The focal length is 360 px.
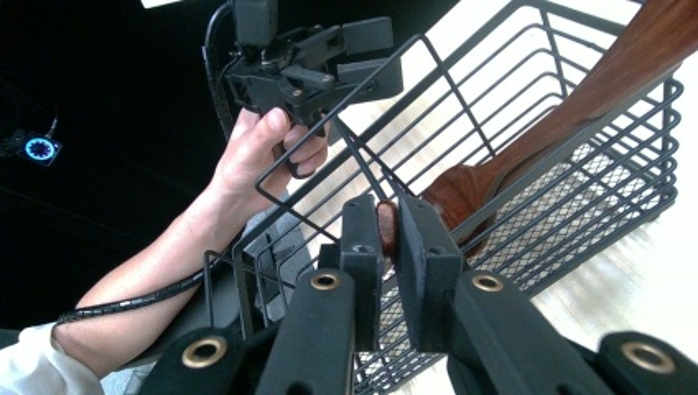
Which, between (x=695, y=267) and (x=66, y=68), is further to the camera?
(x=66, y=68)

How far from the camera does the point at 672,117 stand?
142mm

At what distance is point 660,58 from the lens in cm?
9.4

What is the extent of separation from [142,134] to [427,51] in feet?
2.962

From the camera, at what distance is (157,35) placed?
2.701 ft

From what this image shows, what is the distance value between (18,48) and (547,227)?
1.053m

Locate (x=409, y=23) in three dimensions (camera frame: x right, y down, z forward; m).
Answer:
(0.161, -0.463, 0.951)

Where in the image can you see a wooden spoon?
(384, 226)

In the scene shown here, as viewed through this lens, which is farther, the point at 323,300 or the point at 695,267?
the point at 695,267

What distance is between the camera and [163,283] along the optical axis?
0.334 meters

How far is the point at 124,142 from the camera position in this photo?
100.3 cm

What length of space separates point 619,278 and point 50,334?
466 millimetres

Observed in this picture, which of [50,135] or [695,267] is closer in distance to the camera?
[695,267]

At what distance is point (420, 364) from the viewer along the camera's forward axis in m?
0.212

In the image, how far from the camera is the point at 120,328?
340mm

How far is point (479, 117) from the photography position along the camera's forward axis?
307 millimetres

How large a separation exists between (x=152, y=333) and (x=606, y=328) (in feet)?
1.232

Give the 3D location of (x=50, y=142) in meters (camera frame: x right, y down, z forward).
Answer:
(-0.760, -0.140, 0.904)
